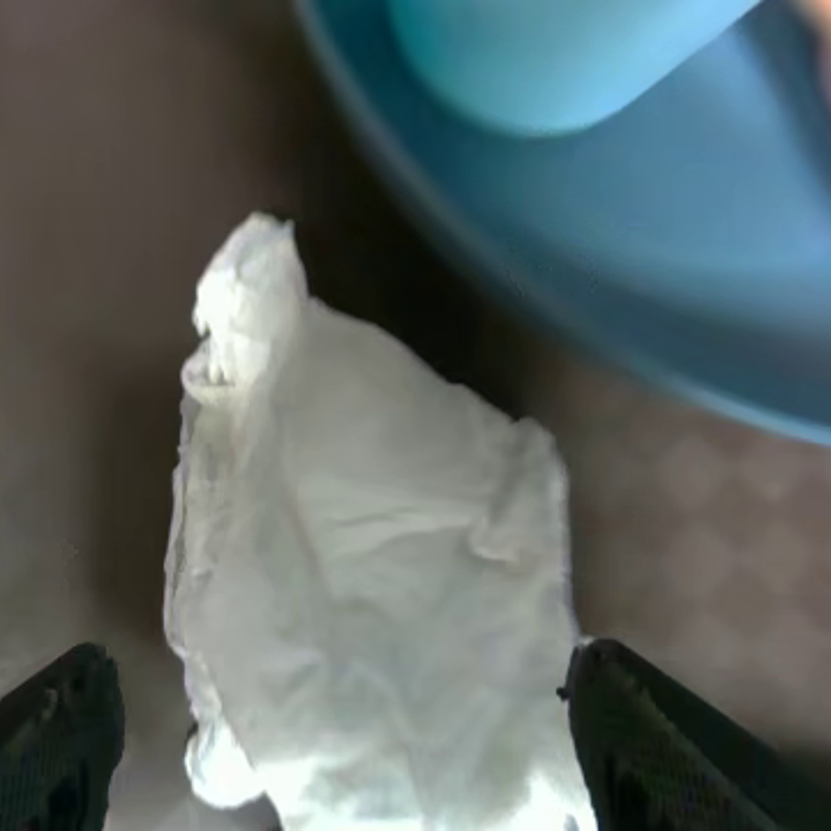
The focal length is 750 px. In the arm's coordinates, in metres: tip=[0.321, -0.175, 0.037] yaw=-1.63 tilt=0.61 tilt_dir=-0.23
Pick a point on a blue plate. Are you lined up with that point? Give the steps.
Blue plate: pixel (813, 289)
Where the gripper would land, going straight down: (306, 634)
Gap right in the image ≈ 0.103 m
Gap up in the image ≈ 0.069 m
Image right, in the arm's axes = (cos(yaw), sin(yaw)) = (cos(-1.63), sin(-1.63)) = (-0.059, -0.998)
Image up, in the arm's axes = (-sin(yaw), cos(yaw)) = (0.998, -0.059)
Move = gap right * image right + gap up * image up = 0.103 * (-0.059, -0.998) + 0.069 * (0.998, -0.059) = (0.063, -0.107) m
Target = tip + move = (0.321, -0.175) + (0.063, -0.107) = (0.384, -0.282) m
Length of the move = sqrt(0.063^2 + (-0.107)^2) = 0.124 m
Lined up (within 0.02 m)? 0.124 >= 0.02, so no
